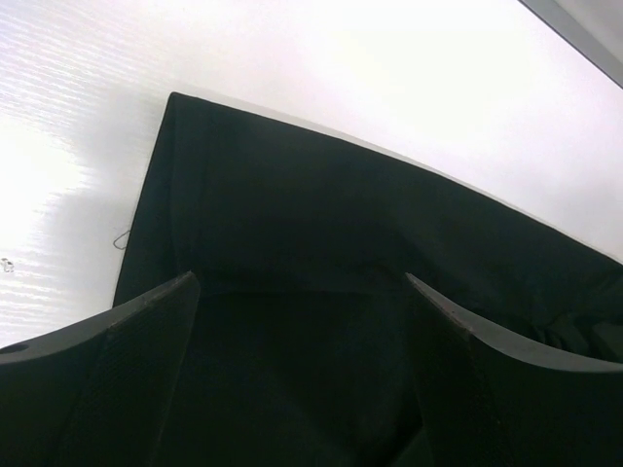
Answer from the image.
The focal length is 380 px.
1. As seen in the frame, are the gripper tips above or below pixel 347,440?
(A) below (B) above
B
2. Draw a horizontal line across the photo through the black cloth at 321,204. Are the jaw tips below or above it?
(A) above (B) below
B
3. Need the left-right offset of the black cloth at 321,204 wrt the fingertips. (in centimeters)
right by 1.2 centimeters
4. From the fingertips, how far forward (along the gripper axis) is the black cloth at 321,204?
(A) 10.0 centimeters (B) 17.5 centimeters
A
